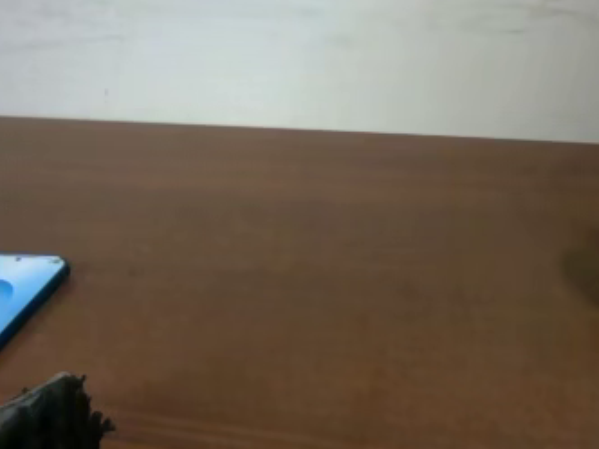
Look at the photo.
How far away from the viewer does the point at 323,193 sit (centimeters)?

The point at 323,193 sits about 51.7 cm away.

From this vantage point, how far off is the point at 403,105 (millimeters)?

Maybe 605 mm.

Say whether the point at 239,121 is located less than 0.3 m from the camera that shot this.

No

